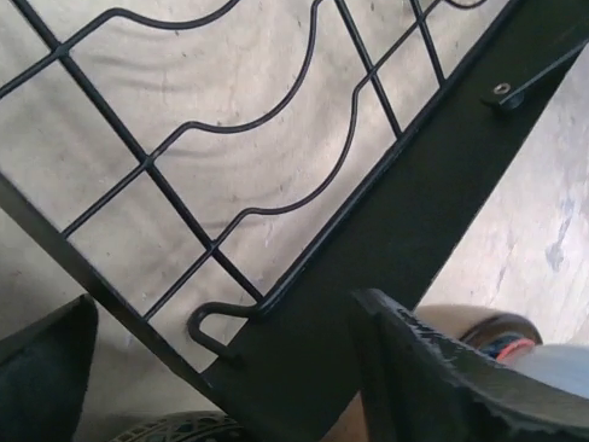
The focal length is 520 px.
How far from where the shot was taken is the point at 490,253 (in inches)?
13.10

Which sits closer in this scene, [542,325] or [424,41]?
[424,41]

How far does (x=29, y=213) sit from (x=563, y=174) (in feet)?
1.206

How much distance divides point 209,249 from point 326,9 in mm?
106

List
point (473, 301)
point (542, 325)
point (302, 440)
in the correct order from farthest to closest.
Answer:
point (542, 325)
point (473, 301)
point (302, 440)

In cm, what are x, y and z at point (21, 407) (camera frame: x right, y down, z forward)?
(-5.2, 3.6, 9.6)

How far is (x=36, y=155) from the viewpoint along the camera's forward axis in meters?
0.142

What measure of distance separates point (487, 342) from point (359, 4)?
5.67 inches

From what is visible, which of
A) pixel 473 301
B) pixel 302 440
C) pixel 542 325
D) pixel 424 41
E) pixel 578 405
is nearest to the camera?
pixel 578 405

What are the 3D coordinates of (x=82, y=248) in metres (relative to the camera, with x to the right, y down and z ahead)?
(-0.065, 0.008, 0.156)

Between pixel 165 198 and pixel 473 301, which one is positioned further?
pixel 473 301

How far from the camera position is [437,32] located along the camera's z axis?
0.259 meters

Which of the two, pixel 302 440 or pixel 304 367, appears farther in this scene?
pixel 304 367

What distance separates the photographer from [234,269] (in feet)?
0.644

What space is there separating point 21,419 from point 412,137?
186 millimetres

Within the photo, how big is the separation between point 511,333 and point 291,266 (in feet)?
0.280

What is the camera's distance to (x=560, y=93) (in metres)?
0.366

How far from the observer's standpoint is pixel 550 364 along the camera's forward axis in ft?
0.576

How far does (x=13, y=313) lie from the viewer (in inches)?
5.71

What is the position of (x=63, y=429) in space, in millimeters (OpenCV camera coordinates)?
(-54, 48, 117)

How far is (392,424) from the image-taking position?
12.4cm

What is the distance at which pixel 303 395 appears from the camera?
0.507 feet

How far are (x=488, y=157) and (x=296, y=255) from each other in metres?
0.084
